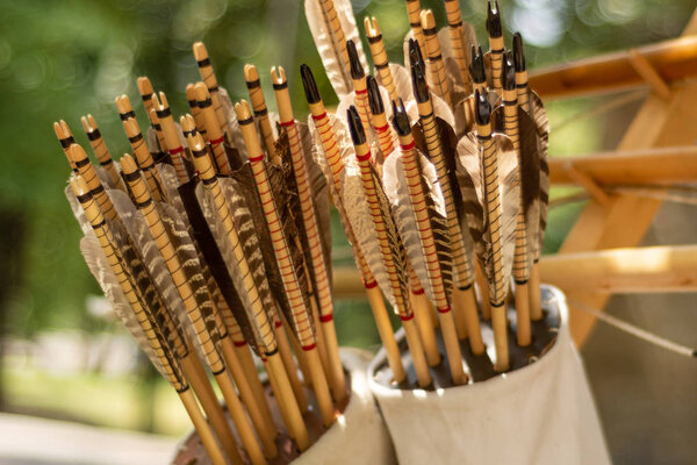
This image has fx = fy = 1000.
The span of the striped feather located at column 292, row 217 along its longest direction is 149 mm.
